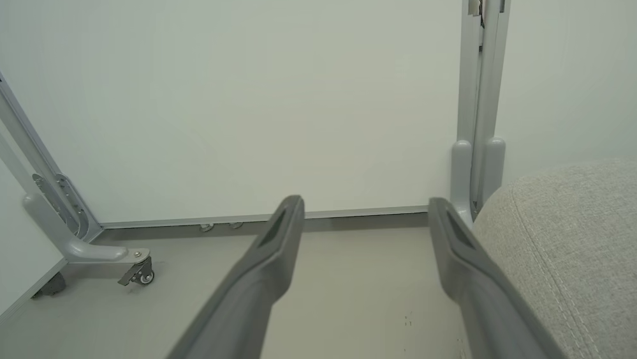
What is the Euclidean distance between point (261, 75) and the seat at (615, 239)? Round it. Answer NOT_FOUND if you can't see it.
23 in.
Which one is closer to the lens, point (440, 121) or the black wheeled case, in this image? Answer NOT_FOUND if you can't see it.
NOT_FOUND
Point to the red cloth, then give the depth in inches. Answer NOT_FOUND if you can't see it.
NOT_FOUND
